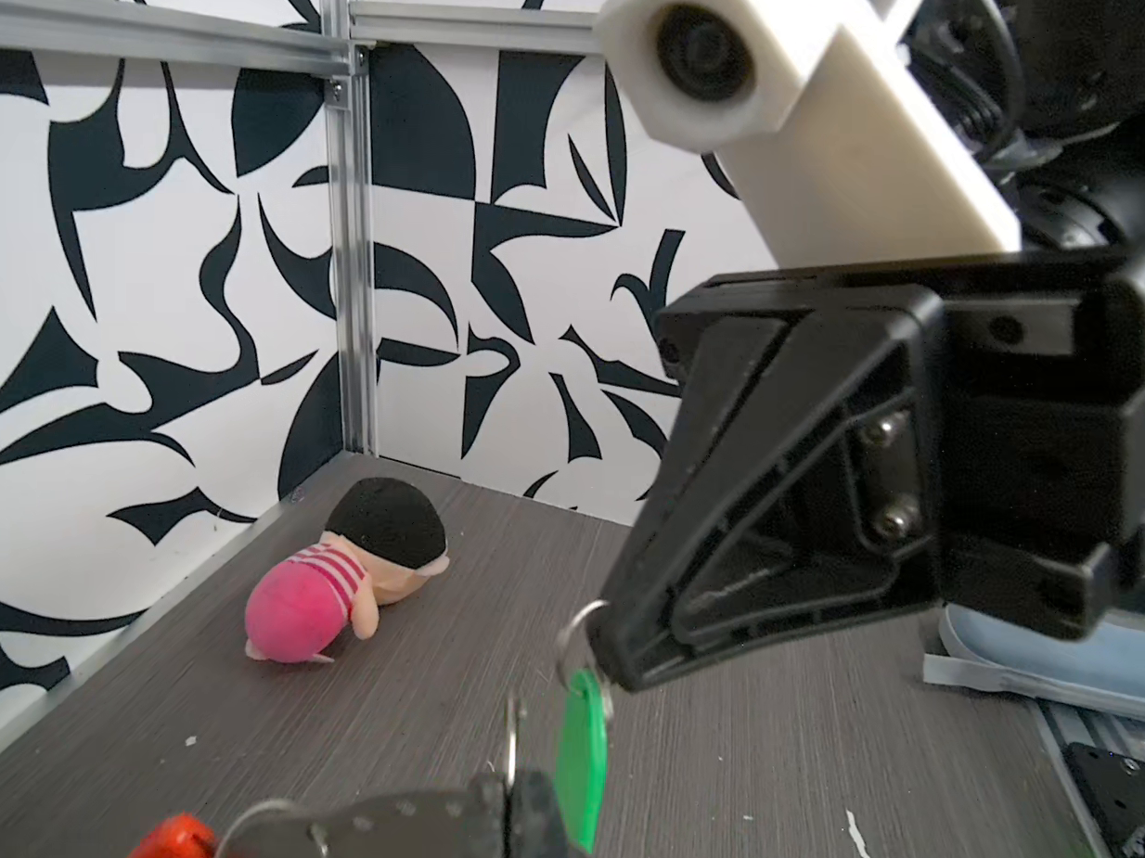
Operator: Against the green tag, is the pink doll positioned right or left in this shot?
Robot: Left
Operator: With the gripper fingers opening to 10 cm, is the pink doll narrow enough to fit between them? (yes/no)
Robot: Yes
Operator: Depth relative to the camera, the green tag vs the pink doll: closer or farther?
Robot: Closer
